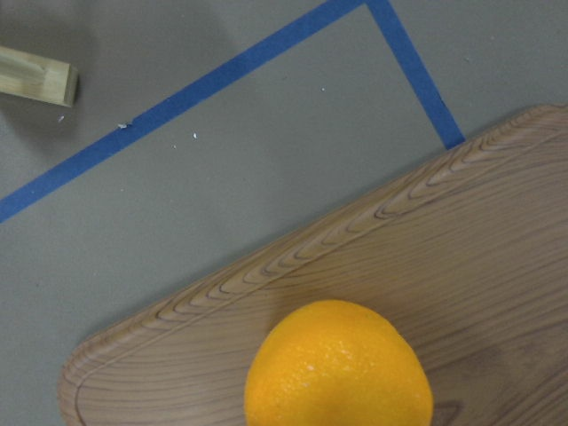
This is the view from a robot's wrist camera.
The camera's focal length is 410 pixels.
Query: How far into the scene is point (422, 340), counting from the camera?
Result: Approx. 193 mm.
Query: Distance of point (351, 169) from the lens?
Result: Approx. 202 mm.
Query: Estimate the true distance between the orange at (337, 366) and point (369, 257).
Result: Approx. 61 mm.
Query: How far does the orange at (337, 366) lie from the point of view of this shot?
Result: Approx. 145 mm.
Query: How much distance separates the camera from point (138, 201)?
Result: Approx. 206 mm.
Query: What's the camera's distance to point (479, 265)?
Result: Approx. 190 mm.
